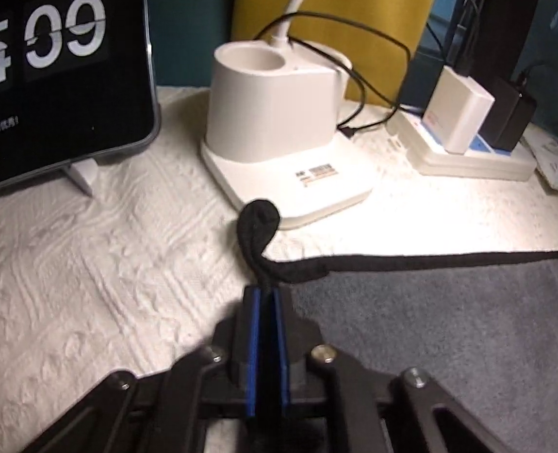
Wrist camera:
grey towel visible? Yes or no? yes
